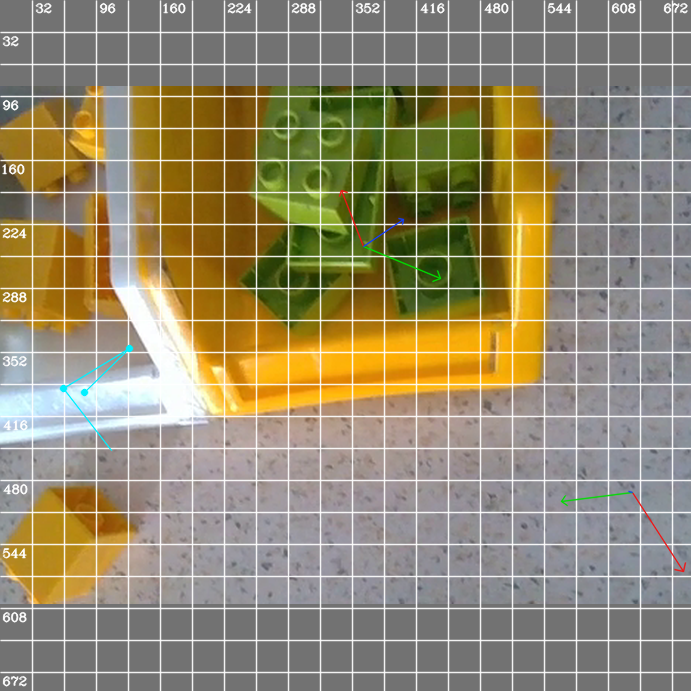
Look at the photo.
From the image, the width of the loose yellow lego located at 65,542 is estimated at 0.049 metres.
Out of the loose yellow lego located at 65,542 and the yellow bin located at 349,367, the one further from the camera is the loose yellow lego.
